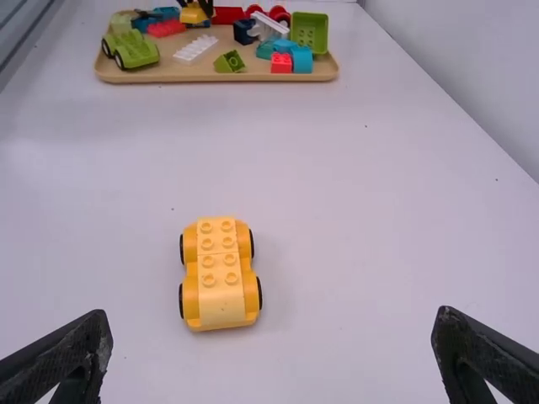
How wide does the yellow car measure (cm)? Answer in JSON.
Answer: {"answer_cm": 5.1}
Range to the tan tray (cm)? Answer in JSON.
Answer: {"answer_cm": 50.7}
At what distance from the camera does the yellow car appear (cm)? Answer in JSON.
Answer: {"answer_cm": 23.1}
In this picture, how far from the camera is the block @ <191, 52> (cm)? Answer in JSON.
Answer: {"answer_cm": 53.4}
